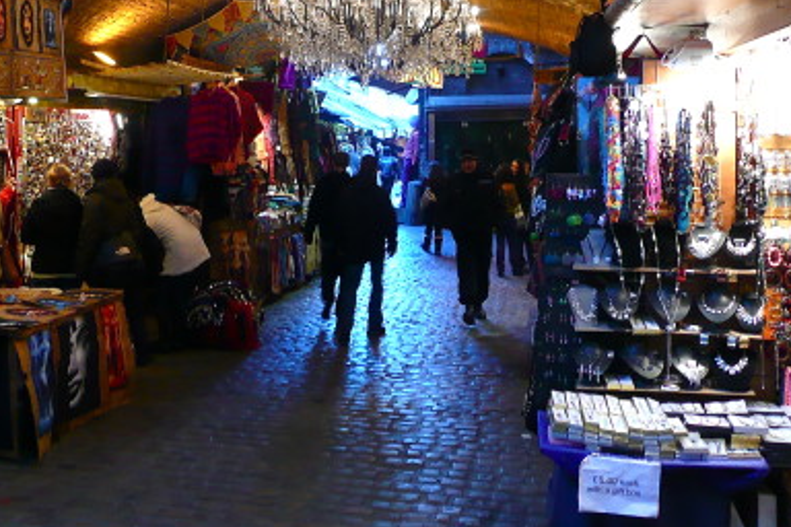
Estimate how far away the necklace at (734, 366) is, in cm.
452.7
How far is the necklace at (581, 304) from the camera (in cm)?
473.0
